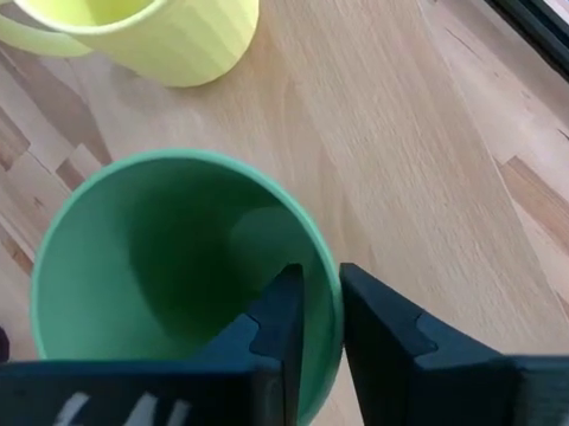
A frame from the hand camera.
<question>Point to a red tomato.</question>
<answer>I'd need a view that shows the red tomato, and this one doesn't.</answer>
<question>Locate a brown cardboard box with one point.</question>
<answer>This image doesn't seem to have a brown cardboard box in it.</answer>
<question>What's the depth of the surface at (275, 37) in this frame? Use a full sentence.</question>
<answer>The distance from the camera to the surface at (275, 37) is 21.1 cm.</answer>
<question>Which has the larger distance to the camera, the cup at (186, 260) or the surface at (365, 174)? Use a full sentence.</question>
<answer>For the cup at (186, 260) versus the surface at (365, 174), the deeper object is the surface at (365, 174).</answer>
